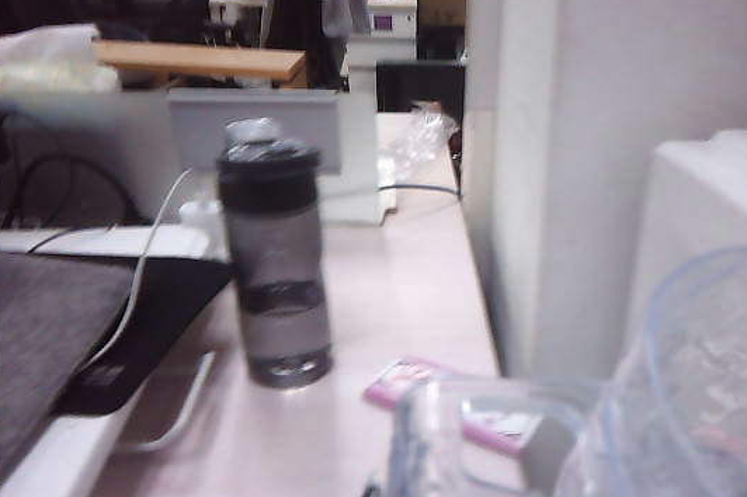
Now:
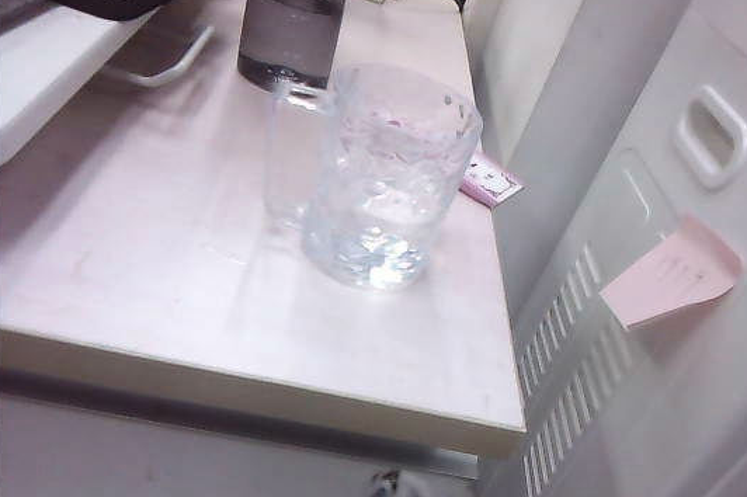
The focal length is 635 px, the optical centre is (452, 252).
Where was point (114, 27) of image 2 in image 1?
[107, 422]
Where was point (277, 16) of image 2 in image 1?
[265, 327]
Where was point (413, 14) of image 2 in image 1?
[414, 224]
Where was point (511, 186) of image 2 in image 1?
[530, 420]
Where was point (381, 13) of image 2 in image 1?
[382, 236]
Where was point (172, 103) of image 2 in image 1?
[185, 448]
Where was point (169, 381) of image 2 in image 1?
out of view
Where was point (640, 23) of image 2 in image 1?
[607, 221]
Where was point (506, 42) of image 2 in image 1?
[502, 232]
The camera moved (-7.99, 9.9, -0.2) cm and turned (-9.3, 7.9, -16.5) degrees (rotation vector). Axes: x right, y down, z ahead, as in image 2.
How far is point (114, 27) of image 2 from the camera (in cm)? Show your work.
Match in image 1: (107, 422)
Lens distortion: small
Corrected for the turn = (107, 422) rotated by (9.3, -7.9, 16.5) degrees = (-31, 203)
Disparity in y = 203 - 27 = 176 px
Pixels from centre = 203 - 252 = -49 px
Depth = (focal length * move down - pixels from centre * move ahead) / disparity = (635 * 9.9 - (-49) * (-0.2)) / 176 = (6286.5 - 9.8) / 176 = 6276.7 / 176 = 35.7 cm
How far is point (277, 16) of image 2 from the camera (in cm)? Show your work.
Match in image 1: (265, 327)
Lens distortion: small
Corrected for the turn = (265, 327) rotated by (9.3, -7.9, 16.5) degrees = (166, 154)
Disparity in y = 154 - 16 = 138 px
Pixels from centre = 154 - 252 = -98 px
Depth = (focal length * move down - pixels from centre * move ahead) / disparity = (635 * 9.9 - (-98) * (-0.2)) / 138 = (6286.5 - 19.6) / 138 = 6266.9 / 138 = 45.4 cm
